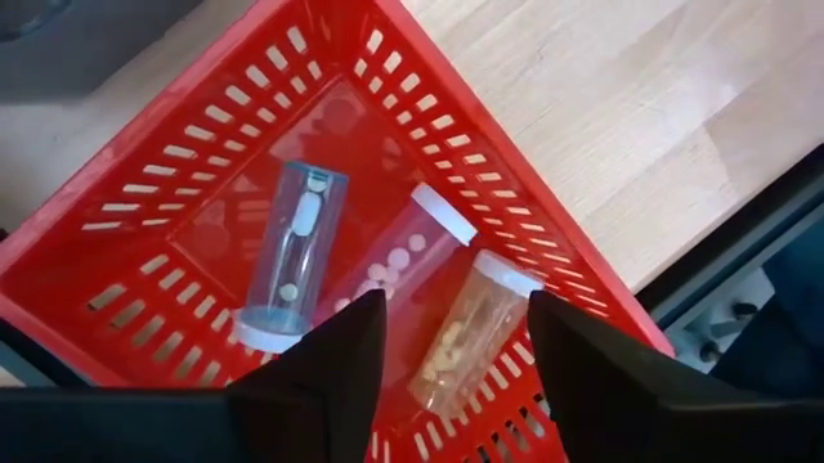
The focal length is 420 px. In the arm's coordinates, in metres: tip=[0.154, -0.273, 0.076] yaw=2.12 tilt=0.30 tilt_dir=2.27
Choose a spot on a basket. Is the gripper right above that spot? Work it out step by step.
Basket: at (325, 85)
Going straight down, the gripper lands at: (377, 216)
Offset right in the picture ≈ -0.021 m
Offset up in the picture ≈ 0.060 m
Picture right, in the arm's axes = (cos(yaw), sin(yaw)) = (cos(2.12), sin(2.12)) = (-0.522, 0.853)
Picture up, in the arm's axes = (-sin(yaw), cos(yaw)) = (-0.853, -0.522)
Move = offset right · picture right + offset up · picture up = -0.021 · (-0.522, 0.853) + 0.060 · (-0.853, -0.522) = (-0.040, -0.049) m
New position = tip + move = (0.154, -0.273) + (-0.040, -0.049) = (0.114, -0.322) m
Distance to move = √((-0.040)² + (-0.049)²) = 0.063 m
Lined up (within 0.02 m)? 0.063 ≥ 0.02, so no
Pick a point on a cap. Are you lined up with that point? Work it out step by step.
Cap: at (496, 268)
Going straight down, the gripper lands at: (377, 216)
Offset right in the picture ≈ 0.052 m
Offset up in the picture ≈ -0.024 m
Picture right, in the arm's axes = (cos(yaw), sin(yaw)) = (cos(2.12), sin(2.12)) = (-0.522, 0.853)
Picture up, in the arm's axes = (-sin(yaw), cos(yaw)) = (-0.853, -0.522)
Move = offset right · picture right + offset up · picture up = 0.052 · (-0.522, 0.853) + (-0.024) · (-0.853, -0.522) = (-0.007, 0.057) m
New position = tip + move = (0.154, -0.273) + (-0.007, 0.057) = (0.147, -0.216) m
Distance to move = √((-0.007)² + 0.057²) = 0.057 m
Lined up (within 0.02 m)? 0.057 ≥ 0.02, so no
